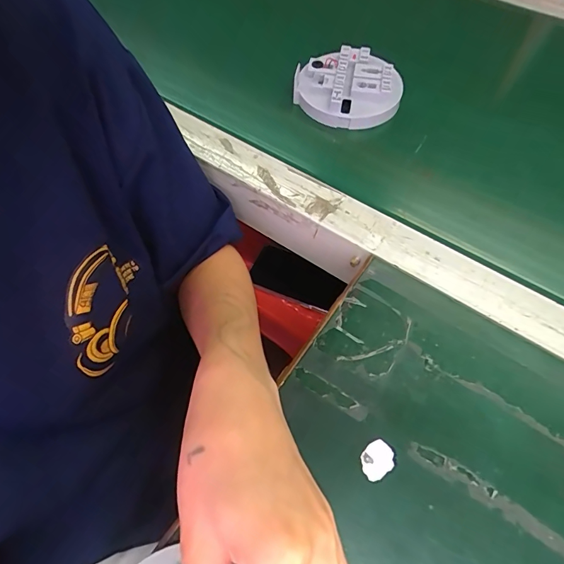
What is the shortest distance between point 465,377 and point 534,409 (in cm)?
4.2

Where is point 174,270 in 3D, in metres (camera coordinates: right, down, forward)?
(-0.084, -0.009, 0.308)

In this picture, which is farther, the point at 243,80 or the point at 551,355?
the point at 243,80

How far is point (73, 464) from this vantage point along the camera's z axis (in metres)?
0.251

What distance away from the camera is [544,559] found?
0.203 m

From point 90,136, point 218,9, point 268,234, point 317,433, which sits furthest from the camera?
point 218,9

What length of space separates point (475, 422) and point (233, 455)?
0.155 m

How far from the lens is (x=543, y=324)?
0.266 metres

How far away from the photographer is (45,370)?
216 mm

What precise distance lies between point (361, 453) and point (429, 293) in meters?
0.118

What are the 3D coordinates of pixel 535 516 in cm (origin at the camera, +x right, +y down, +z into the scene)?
(13.8, 12.7, 21.3)

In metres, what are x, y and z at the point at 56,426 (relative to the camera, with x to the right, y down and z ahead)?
(-0.130, 0.083, 0.230)

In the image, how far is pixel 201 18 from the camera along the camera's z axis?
2.591ft

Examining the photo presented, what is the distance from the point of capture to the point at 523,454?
228 mm

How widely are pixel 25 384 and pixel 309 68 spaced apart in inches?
14.31

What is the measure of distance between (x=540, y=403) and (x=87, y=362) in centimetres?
27.4

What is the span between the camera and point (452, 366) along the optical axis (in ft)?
0.829

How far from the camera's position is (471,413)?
0.241 meters

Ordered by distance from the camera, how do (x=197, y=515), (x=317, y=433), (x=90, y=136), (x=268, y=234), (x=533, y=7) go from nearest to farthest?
(x=197, y=515) → (x=90, y=136) → (x=317, y=433) → (x=268, y=234) → (x=533, y=7)

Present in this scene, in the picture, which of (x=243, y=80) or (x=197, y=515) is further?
(x=243, y=80)

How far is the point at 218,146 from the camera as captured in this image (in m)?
0.355

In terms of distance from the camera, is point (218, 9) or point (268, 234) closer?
point (268, 234)

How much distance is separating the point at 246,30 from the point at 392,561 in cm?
83.2
